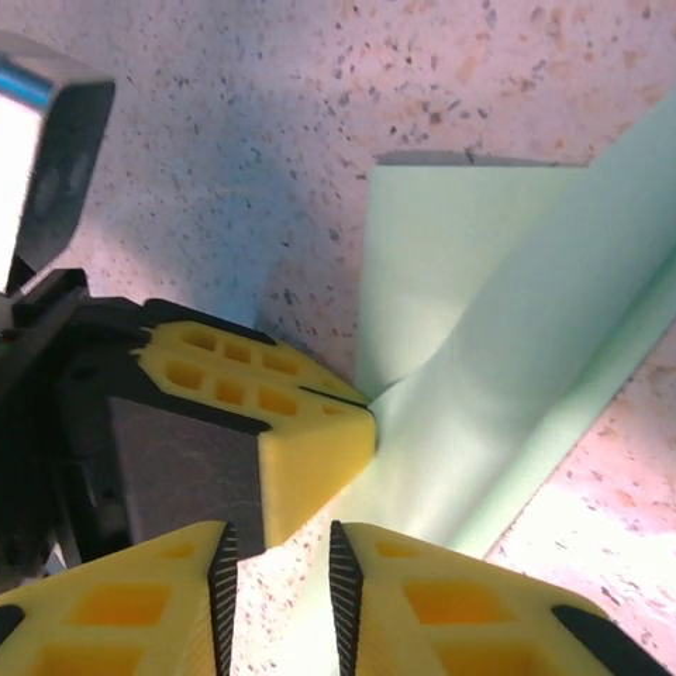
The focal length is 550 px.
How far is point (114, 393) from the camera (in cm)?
11.6
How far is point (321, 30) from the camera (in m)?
0.146
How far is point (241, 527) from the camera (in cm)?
12.9
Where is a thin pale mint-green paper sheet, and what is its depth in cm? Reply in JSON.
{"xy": [506, 372], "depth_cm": 12.2}
